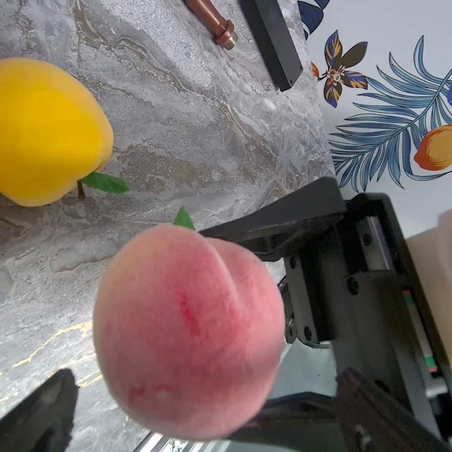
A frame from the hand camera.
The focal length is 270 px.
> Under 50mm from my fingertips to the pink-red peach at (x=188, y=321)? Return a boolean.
true
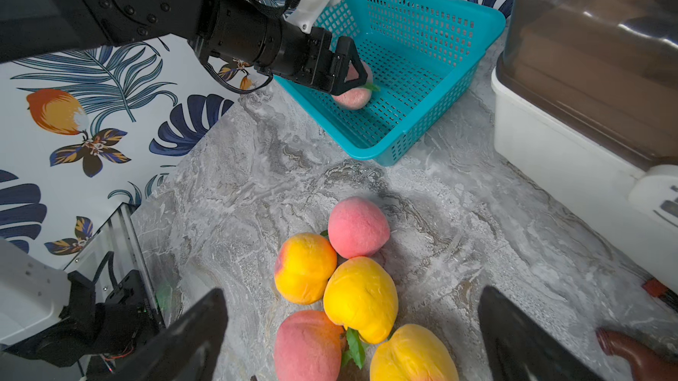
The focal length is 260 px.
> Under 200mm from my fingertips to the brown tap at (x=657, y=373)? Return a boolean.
false
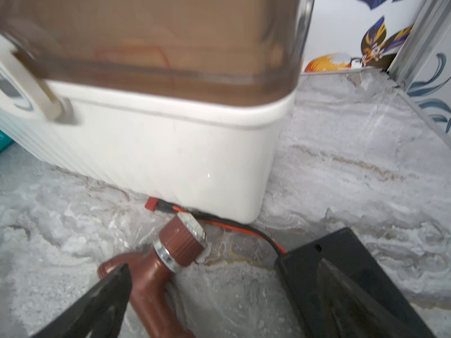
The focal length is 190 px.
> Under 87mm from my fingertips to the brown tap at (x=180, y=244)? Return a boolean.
true
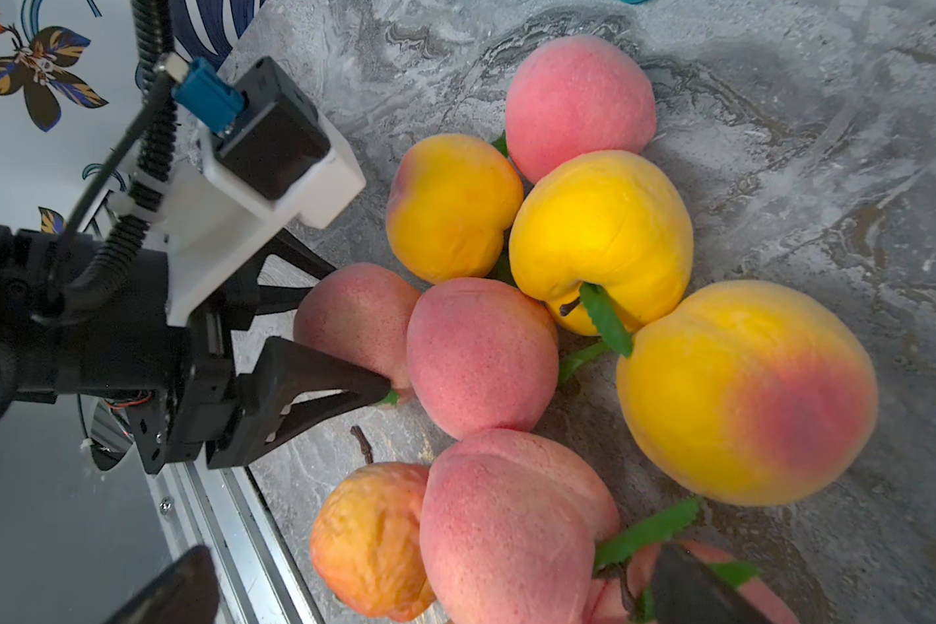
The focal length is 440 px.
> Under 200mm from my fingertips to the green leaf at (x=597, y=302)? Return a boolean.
true
